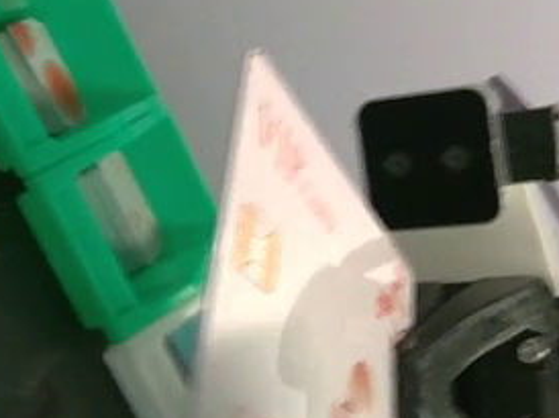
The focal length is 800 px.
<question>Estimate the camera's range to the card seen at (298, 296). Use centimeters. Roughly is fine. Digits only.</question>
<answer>12</answer>
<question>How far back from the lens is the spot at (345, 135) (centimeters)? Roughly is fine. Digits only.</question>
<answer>79</answer>
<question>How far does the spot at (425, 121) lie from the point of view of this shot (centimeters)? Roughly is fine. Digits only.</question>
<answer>24</answer>
